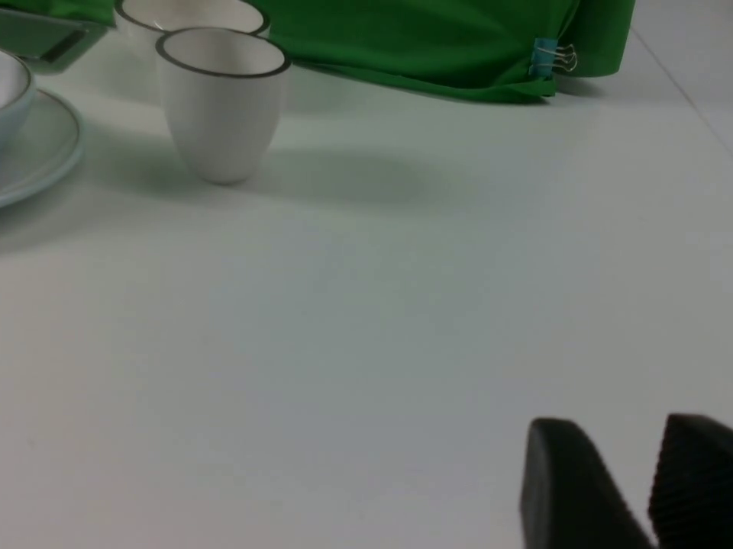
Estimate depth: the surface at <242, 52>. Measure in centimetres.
42.8 cm
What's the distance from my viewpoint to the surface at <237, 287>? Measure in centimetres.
35.2 cm
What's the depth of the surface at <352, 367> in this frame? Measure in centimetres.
31.8 cm
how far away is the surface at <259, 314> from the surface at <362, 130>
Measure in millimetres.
232 mm
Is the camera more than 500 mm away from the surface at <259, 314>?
no
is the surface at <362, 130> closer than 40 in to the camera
yes
